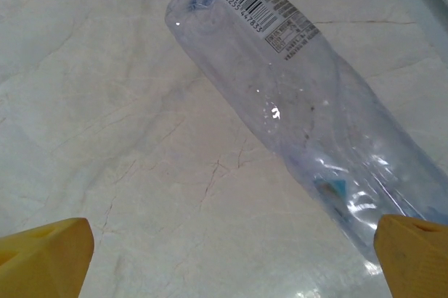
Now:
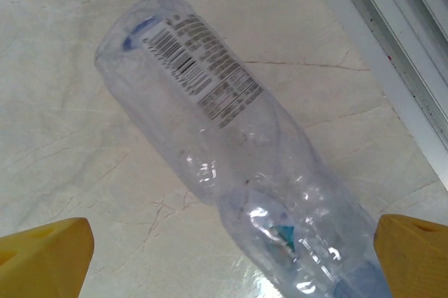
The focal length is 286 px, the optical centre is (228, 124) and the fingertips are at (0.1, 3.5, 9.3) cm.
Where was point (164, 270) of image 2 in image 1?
[220, 229]
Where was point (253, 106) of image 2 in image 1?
[313, 42]
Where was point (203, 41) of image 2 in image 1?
out of view
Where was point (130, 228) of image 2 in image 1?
[187, 188]
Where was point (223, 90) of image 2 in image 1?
[287, 26]
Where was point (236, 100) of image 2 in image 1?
[299, 35]
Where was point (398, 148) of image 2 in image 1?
out of view
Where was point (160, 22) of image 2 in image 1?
out of view
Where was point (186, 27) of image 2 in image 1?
out of view
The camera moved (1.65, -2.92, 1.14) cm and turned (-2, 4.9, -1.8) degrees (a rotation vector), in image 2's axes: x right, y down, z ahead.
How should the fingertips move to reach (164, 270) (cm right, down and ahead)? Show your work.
Same point in image 1: (220, 229)
Lens distortion: small
With the camera's turn undone = (220, 229) rotated by (2, -4.9, 1.8) degrees = (193, 218)
Shift in y = 218 - 270 = -52 px
Pixels from centre = 218 - 124 = 94 px
Depth = (focal length * move down - pixels from centre * move ahead) / shift = (286 * (-2.92) - 94 * 1.14) / (-52) = (-835.12 - 107.16) / (-52) = -942.28 / (-52) = 18.1 cm
Right of the camera = (x - centre x) * depth / focal length = (164 - 228) * 18.1 / 286 = -4.1 cm
Down from the camera = (y - centre y) * depth / focal length = (270 - 124) * 18.1 / 286 = 9.2 cm
From the fingertips = (right, down, depth) - fingertips = (-4.1, 9.2, 18.1) - (0.1, 3.5, 9.3) = (-4.2, 5.7, 8.8) cm
Would the fingertips close on that exact spot? no
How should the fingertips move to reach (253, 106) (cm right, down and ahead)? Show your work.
Same point in image 1: (313, 42)
Lens distortion: small
With the camera's turn undone = (313, 42) rotated by (2, -4.9, 1.8) degrees = (290, 35)
Shift in y = 35 - 106 = -71 px
Pixels from centre = 35 - 124 = -89 px
Depth = (focal length * move down - pixels from centre * move ahead) / shift = (286 * (-2.92) - (-89) * 1.14) / (-71) = (-835.12 - (-101.46)) / (-71) = -733.66 / (-71) = 10.3 cm
Right of the camera = (x - centre x) * depth / focal length = (253 - 228) * 10.3 / 286 = 0.9 cm
Down from the camera = (y - centre y) * depth / focal length = (106 - 124) * 10.3 / 286 = -0.6 cm
From the fingertips = (right, down, depth) - fingertips = (0.9, -0.6, 10.3) - (0.1, 3.5, 9.3) = (0.8, -4.1, 1.0) cm
Would the fingertips close on that exact spot? no
